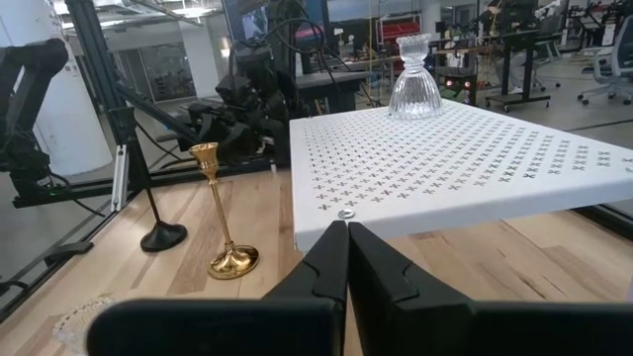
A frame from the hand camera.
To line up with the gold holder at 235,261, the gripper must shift left.
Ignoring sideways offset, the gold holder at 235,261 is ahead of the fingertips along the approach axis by 254 mm.
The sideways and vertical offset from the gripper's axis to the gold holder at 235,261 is 117 mm left and 187 mm down.
